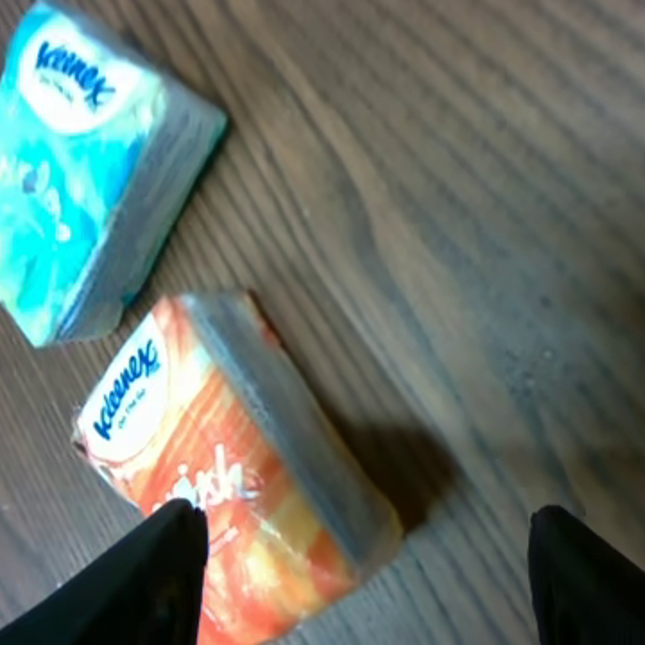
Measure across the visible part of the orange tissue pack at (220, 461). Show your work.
Actual size ≈ 7.2 cm
Endpoints: (134, 332), (320, 611)
Size in pixels = √((320 - 134)² + (611 - 332)²) = 335 px
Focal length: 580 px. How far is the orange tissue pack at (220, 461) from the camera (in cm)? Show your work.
Depth = focal length · actual size / size in pixels = 580 · 7.2 / 335 = 12.5 cm
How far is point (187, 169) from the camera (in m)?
0.149
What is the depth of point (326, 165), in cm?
14.4
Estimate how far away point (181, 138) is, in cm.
14.1
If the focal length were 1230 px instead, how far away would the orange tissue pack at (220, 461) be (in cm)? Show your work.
Depth = focal length · actual size / size in pixels = 1230 · 7.2 / 335 = 26.4 cm
